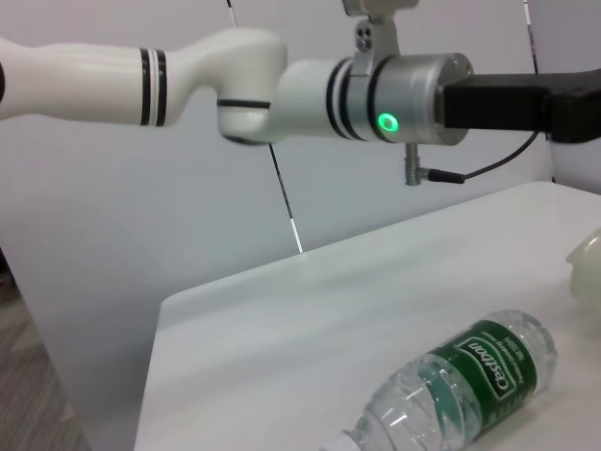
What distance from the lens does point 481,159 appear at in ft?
2.88

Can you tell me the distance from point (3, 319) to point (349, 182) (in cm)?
325.7

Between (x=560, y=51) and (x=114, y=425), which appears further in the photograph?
(x=114, y=425)

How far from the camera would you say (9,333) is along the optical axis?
321.5 centimetres

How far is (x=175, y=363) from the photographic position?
0.63m

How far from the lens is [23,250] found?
821mm

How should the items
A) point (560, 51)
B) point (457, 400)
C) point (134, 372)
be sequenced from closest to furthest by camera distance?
point (457, 400)
point (560, 51)
point (134, 372)

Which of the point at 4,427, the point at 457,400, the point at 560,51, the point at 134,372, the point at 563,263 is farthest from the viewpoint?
the point at 4,427

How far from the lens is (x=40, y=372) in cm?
257.0

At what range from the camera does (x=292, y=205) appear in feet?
2.83

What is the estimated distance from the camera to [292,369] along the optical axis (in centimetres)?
54.7

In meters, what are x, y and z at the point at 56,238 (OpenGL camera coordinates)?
(-0.341, -0.018, -0.823)

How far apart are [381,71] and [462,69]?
0.182 feet

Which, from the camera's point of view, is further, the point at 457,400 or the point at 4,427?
the point at 4,427

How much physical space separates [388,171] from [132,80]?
49.1 cm

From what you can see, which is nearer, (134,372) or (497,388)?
(497,388)

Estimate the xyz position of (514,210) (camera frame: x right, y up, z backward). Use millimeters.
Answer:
(294, 21, -801)

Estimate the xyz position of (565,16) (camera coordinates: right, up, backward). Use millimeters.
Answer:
(337, 265, -745)

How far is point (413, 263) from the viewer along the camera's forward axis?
2.352 ft

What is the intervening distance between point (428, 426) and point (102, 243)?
604mm

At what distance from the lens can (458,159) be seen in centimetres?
87.5

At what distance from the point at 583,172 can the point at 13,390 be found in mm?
2410

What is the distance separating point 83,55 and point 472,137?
1.959 feet
